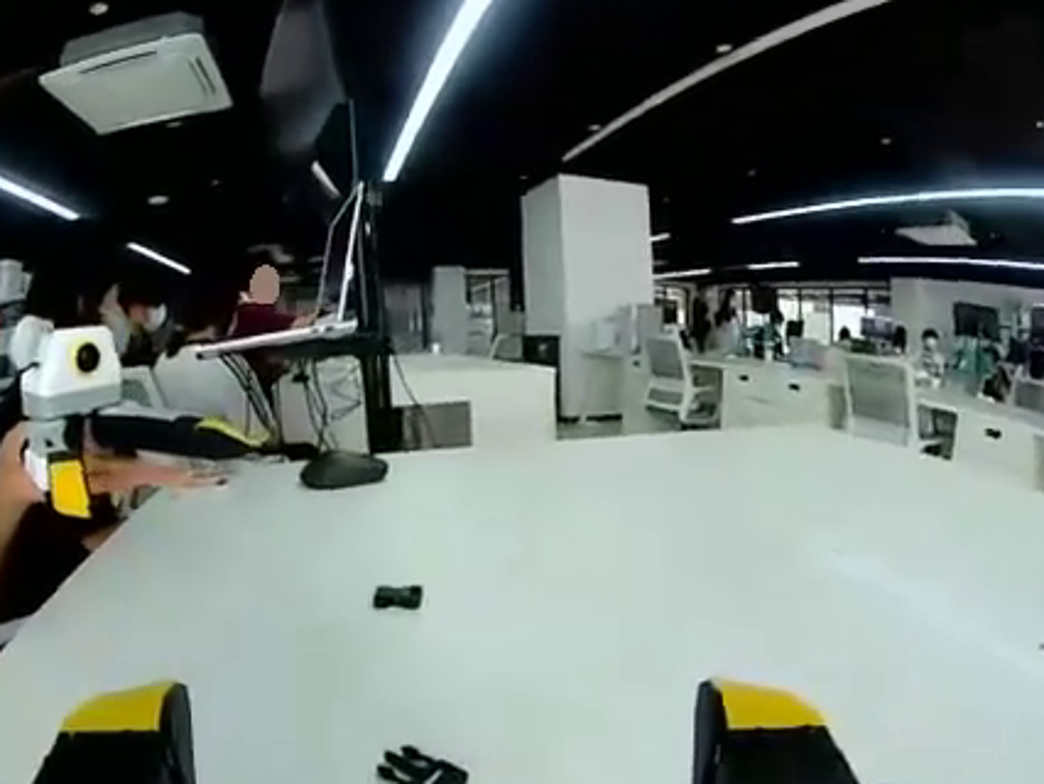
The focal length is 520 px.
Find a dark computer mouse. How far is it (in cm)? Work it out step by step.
Location: (332, 471)
Opposite edges: (302, 470), (385, 470)
Size in pixels = 385 - 302 = 83 px
True size: about 9.7 cm
Distance from the camera = focal length * true size / size in pixels = 520 * 9.7 / 83 = 60.8 cm
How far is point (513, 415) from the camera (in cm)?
229.0
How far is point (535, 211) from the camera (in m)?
4.915
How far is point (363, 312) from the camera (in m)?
0.893
